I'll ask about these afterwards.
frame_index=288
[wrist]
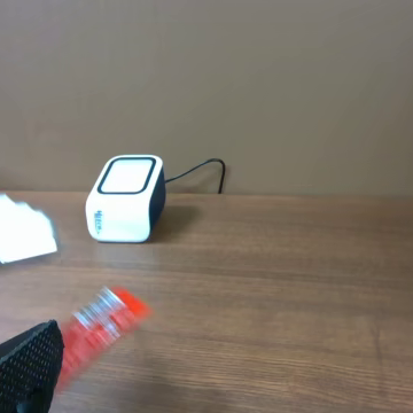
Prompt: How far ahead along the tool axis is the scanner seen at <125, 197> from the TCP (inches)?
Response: 15.1 inches.

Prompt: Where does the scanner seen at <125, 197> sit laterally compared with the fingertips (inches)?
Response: 6.2 inches to the left.

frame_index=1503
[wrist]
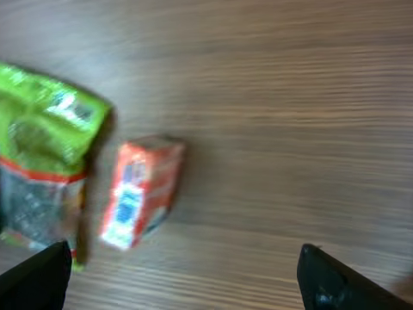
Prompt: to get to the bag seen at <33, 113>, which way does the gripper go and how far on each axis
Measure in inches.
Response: 4.9 inches to the left, 0.3 inches up, 5.7 inches forward.

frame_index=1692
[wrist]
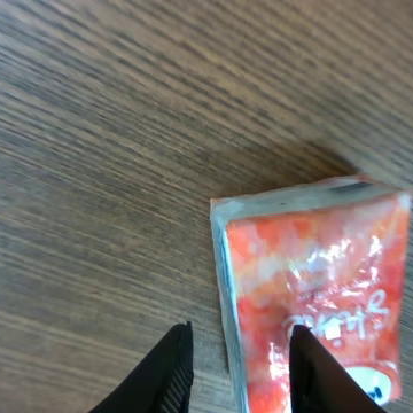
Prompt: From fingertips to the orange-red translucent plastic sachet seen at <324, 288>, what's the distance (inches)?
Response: 1.0 inches.

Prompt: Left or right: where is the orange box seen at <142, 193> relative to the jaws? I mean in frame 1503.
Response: Left.

